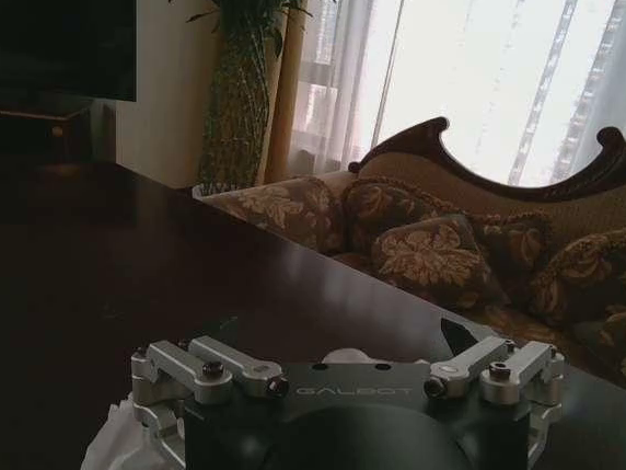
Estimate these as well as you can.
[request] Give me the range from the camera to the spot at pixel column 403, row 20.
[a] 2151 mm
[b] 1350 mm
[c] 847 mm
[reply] a
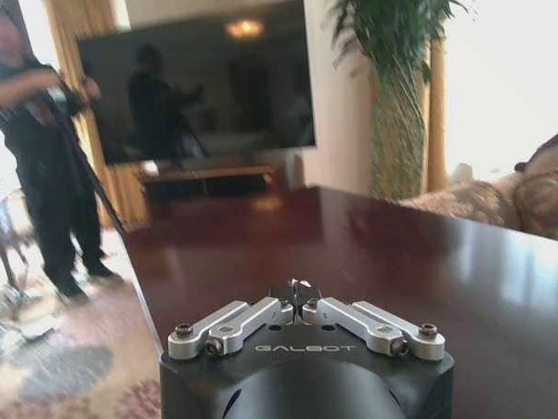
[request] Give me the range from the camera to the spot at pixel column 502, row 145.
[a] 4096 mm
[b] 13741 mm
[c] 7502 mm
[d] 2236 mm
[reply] d
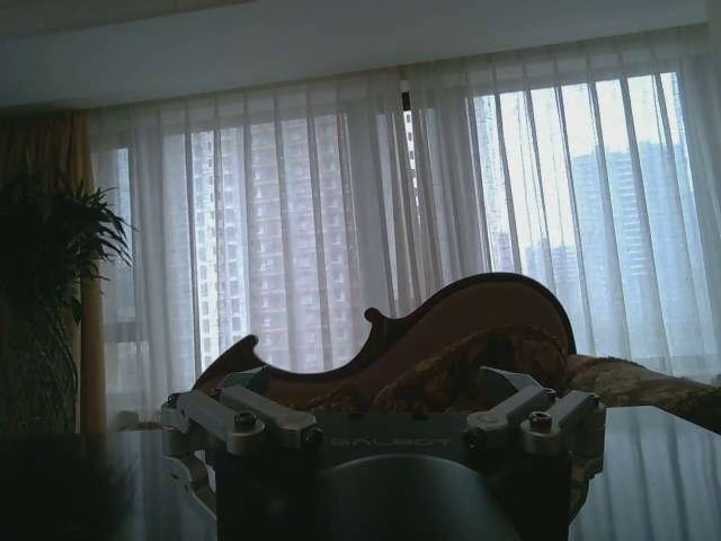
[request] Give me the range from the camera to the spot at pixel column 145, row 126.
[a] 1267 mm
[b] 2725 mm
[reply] b
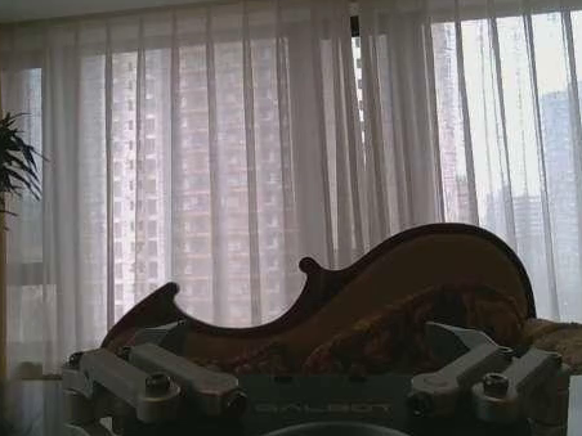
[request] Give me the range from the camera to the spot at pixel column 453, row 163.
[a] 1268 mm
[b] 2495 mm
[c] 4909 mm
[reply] b
